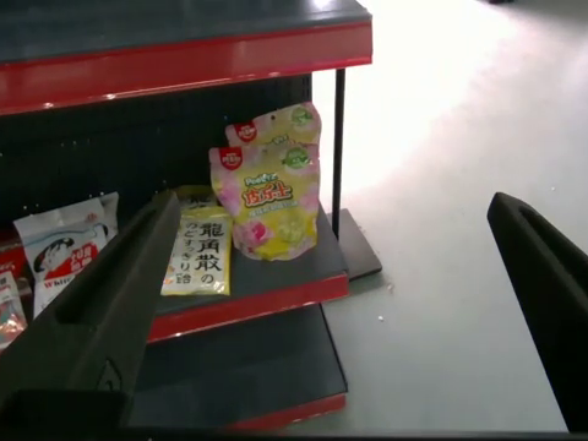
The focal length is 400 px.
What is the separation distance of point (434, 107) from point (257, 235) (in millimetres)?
1586

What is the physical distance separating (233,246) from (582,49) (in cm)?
270.3

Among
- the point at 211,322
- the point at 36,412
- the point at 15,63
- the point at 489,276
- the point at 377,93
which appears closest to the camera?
the point at 36,412

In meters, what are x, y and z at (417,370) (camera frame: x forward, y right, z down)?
(1.120, 0.346, 0.421)

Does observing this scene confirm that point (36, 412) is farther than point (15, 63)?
No

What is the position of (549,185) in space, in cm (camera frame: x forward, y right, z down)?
(162.8, 104.9, -14.3)

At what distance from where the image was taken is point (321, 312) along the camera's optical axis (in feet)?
3.683

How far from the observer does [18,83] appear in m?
0.345

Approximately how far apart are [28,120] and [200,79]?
492mm

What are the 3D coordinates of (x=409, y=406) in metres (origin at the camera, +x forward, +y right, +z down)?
(1.059, 0.308, 0.492)

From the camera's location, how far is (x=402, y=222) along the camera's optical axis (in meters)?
1.480

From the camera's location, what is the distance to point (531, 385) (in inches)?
43.07

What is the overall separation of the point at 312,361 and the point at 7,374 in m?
1.032

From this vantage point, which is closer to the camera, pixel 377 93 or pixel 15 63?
pixel 15 63

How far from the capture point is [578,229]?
1.469m

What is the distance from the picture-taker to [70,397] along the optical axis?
6.3 centimetres

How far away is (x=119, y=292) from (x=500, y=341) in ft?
4.321

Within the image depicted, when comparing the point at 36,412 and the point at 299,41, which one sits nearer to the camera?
the point at 36,412

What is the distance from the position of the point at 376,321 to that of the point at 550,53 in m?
2.136

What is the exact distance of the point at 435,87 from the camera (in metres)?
2.065

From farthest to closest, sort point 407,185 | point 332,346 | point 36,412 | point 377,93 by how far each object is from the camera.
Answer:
point 377,93, point 407,185, point 332,346, point 36,412

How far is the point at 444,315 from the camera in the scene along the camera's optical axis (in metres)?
1.234

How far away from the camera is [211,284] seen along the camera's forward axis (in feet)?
2.219
